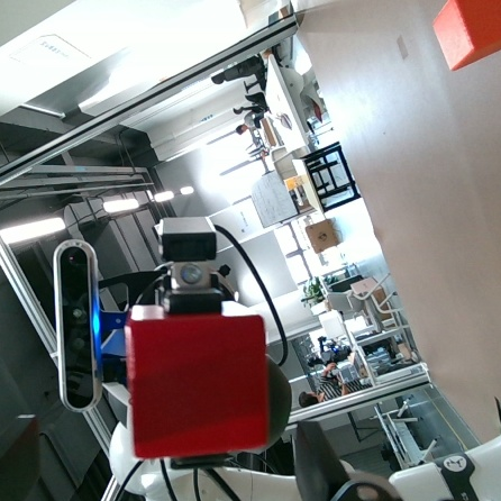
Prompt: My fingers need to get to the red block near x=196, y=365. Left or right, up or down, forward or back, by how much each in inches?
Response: 0.4 in right, 0.9 in up, 0.3 in forward

